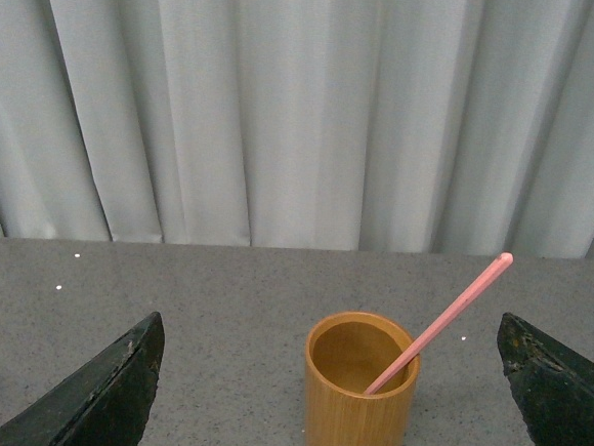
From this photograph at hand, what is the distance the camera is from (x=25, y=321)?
1.600 ft

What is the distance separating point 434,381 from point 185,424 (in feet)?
0.827

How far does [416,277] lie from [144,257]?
39.7cm

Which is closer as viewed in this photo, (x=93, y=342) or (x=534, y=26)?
(x=93, y=342)

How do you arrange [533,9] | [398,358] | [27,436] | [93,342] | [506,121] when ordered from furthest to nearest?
[506,121] > [533,9] > [93,342] > [398,358] > [27,436]

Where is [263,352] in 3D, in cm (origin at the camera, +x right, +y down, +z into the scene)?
(-3.7, 14.4, 45.2)

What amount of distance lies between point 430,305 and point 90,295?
1.459 ft

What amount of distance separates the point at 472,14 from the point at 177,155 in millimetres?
405

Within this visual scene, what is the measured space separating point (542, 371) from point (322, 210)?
1.702ft

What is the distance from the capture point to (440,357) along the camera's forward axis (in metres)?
0.448

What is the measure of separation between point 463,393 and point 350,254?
26.0cm

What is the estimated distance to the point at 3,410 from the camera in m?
0.383

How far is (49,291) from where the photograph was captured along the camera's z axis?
1.753 ft

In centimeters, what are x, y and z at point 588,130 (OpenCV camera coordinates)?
(38.9, -12.3, 55.0)

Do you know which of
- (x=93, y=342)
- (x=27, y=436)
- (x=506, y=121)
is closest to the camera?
(x=27, y=436)

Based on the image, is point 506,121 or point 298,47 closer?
point 298,47

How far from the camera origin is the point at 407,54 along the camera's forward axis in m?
0.522

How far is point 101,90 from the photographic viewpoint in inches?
20.13

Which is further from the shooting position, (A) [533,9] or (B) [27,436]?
(A) [533,9]

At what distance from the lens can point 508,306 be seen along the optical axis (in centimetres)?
52.4

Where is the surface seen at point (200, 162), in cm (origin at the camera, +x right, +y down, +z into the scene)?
(-13.3, -8.3, 56.1)

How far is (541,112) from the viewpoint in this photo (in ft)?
1.733

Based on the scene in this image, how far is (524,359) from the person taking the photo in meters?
0.090
